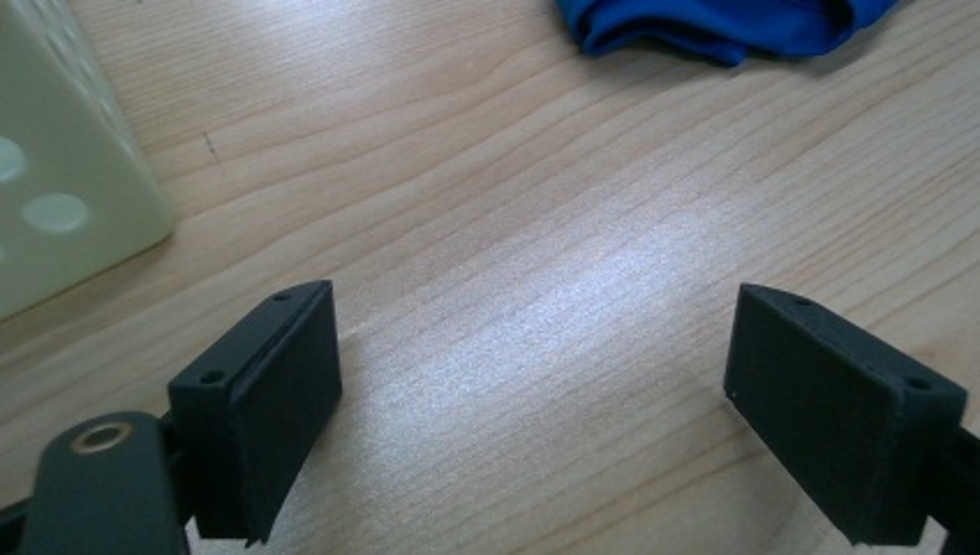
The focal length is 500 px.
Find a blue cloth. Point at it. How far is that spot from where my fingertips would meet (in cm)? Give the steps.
Where the fingertips would meet: pixel (532, 311), depth ≈ 11.4 cm
Blue cloth: pixel (715, 28), depth ≈ 14.2 cm
Ahead = object depth − fingertip depth = 14.2 − 11.4 = 2.8 cm
Right of the fingertips ≈ 5.4 cm
Down from the fingertips ≈ -7.8 cm
Total distance = √(ahead² + right² + down²) = √(2.8² + 5.4² + (-7.8)²) = 9.9 cm
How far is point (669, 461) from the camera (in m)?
0.099
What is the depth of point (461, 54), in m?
0.154
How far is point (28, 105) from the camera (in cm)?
8.2
